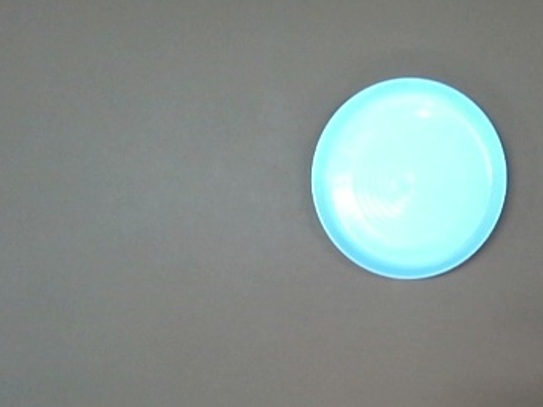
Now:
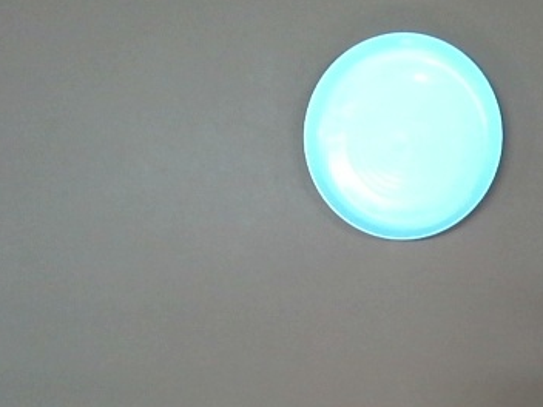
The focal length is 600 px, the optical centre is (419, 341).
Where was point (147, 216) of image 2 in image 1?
[155, 249]
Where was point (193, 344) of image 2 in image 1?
[196, 376]
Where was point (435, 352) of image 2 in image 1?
[436, 389]
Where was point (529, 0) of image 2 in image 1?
[535, 50]
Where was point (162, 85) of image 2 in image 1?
[174, 123]
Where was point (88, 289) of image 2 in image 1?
[94, 319]
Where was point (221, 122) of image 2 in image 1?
[230, 160]
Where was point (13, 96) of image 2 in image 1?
[27, 130]
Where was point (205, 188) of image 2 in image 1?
[213, 224]
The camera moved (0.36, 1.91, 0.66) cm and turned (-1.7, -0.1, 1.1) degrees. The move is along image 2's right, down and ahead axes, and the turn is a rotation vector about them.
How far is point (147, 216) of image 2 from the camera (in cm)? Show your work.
Same point in image 1: (155, 249)
Lens distortion: small
Corrected for the turn = (155, 249) rotated by (1.7, 0.1, -1.1) degrees = (153, 236)
Parallax in y = 236 − 216 = 20 px
Pixels from centre = 236 − 341 = -105 px
Depth = (focal length × move down − pixels from centre × move ahead) / parallax = (600 × 1.91 − (-105) × 0.66) / 20 = (1146 − (-69.3)) / 20 = 1215.3 / 20 = 60.8 cm
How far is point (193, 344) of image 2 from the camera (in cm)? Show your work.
Same point in image 1: (196, 376)
Lens distortion: small
Corrected for the turn = (196, 376) rotated by (1.7, 0.1, -1.1) degrees = (198, 362)
Parallax in y = 362 − 344 = 18 px
Pixels from centre = 362 − 341 = 21 px
Depth = (focal length × move down − pixels from centre × move ahead) / parallax = (600 × 1.91 − 21 × 0.66) / 18 = (1146 − 13.86) / 18 = 1132.14 / 18 = 62.9 cm
